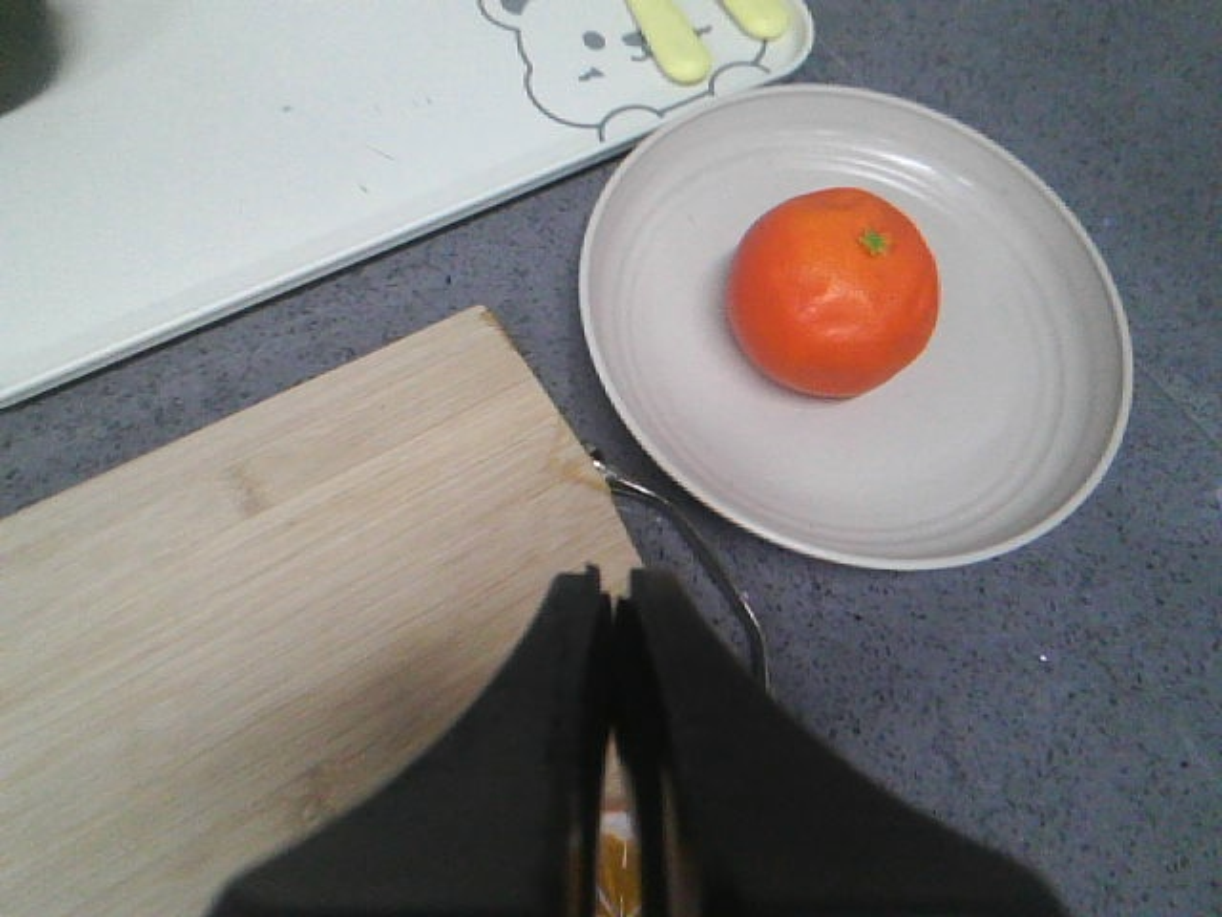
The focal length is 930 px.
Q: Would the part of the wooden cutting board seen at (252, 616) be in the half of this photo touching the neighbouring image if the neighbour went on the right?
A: No.
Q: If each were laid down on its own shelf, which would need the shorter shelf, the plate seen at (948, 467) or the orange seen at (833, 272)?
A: The orange.
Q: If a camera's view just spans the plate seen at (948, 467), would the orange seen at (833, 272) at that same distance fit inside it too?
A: Yes.
